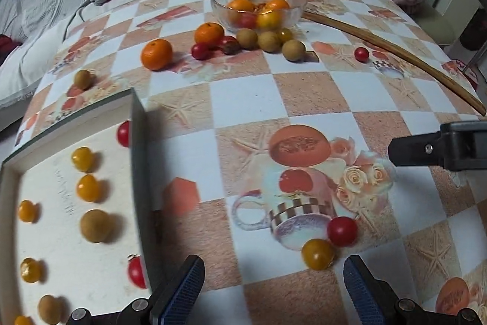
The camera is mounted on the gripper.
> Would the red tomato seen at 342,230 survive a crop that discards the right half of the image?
no
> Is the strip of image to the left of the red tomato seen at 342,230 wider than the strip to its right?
yes
